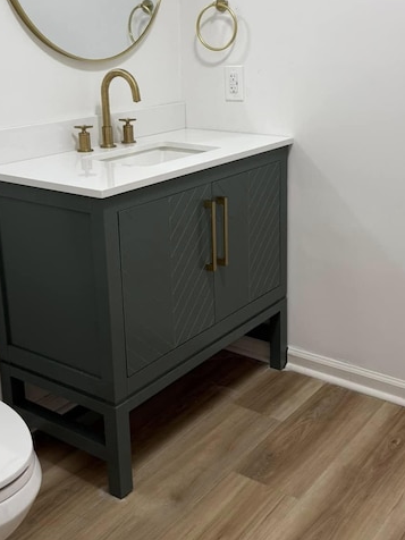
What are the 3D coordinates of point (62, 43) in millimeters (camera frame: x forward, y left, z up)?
(2046, 414, 671)

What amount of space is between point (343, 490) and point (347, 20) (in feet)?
4.41

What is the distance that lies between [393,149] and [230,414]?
0.97 metres

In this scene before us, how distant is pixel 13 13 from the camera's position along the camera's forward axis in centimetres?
192

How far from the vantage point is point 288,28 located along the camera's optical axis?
220cm

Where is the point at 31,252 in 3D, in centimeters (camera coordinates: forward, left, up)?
(190, 46, 5)

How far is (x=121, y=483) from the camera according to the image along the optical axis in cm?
189

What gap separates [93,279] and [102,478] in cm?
59

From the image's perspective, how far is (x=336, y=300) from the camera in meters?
2.37

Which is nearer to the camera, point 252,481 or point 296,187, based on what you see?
point 252,481

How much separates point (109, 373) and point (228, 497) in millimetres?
455

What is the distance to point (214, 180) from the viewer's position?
202 centimetres

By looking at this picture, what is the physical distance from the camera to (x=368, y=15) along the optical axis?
202cm

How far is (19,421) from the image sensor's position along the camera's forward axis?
1507 mm

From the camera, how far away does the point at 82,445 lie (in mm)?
1975

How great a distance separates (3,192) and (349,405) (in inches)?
49.8

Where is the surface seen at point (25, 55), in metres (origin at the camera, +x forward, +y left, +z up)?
(1.98, 0.51, 0.61)

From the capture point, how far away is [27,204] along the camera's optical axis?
1.85m

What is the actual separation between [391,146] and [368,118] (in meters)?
0.12

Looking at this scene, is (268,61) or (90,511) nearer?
(90,511)
